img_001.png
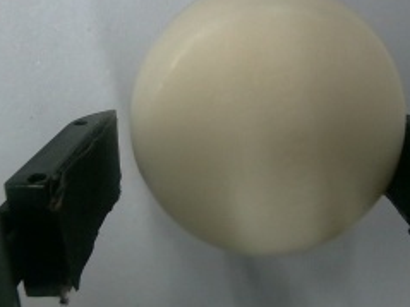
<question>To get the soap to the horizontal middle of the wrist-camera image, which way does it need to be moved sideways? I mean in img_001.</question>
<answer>Left</answer>
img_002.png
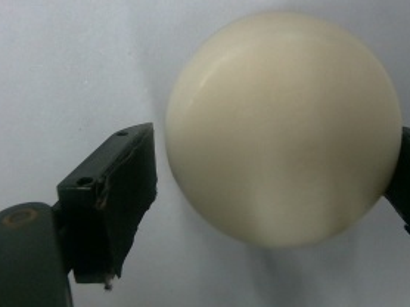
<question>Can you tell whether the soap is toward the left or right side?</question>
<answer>Right</answer>
